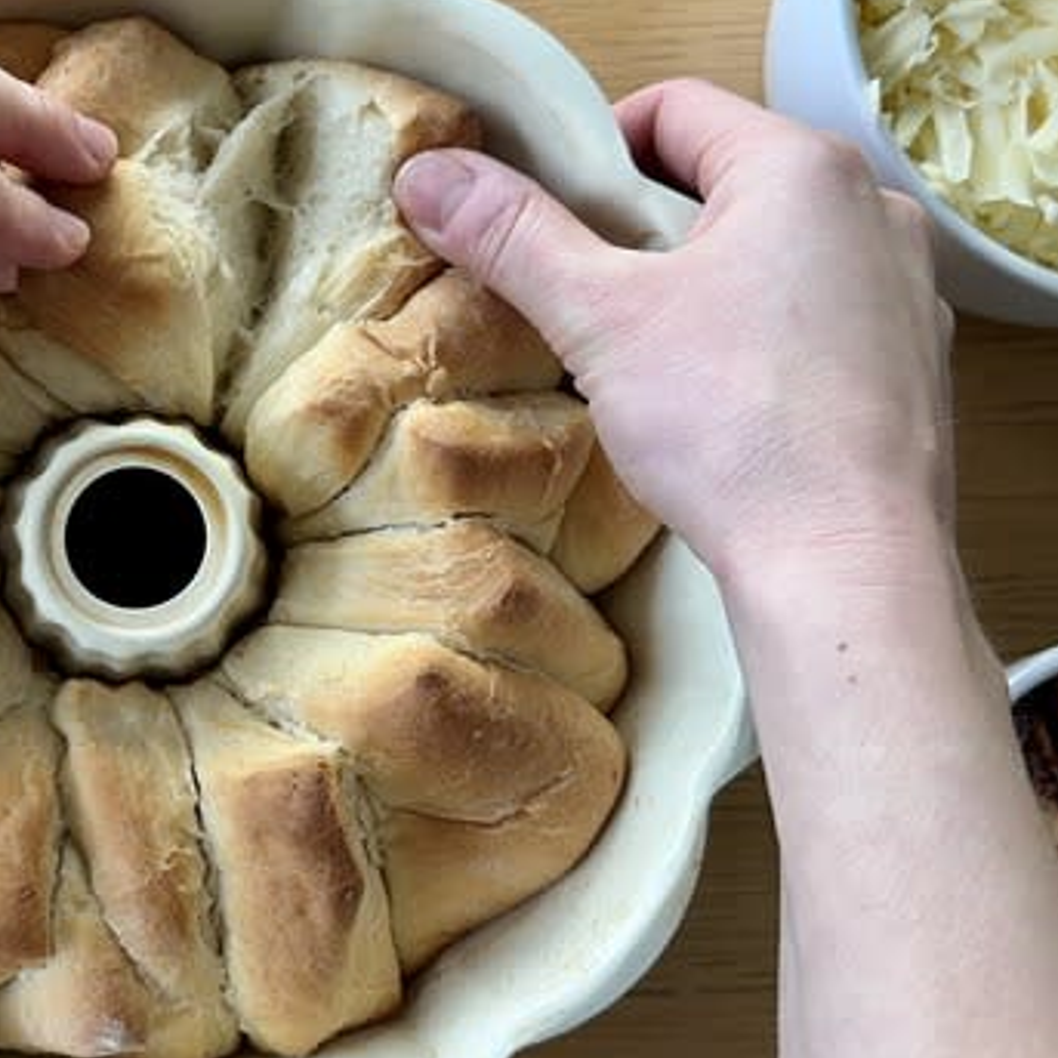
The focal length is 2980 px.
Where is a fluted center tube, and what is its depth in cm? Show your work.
Pixel: (134, 550)
Opposite edges: (23, 479), (245, 621)
Apparent size = √((245 − 23)² + (621 − 479)²) = 264 px
Real size ≈ 5.5 cm
Distance = focal length × real size ÷ apparent size = 2980 × 5.5 ÷ 264 = 62.1 cm
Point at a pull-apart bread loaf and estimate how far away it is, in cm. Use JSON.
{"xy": [140, 788], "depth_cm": 60.3}
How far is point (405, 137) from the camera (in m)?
0.625
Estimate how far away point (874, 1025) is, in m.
0.560
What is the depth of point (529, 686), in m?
0.609
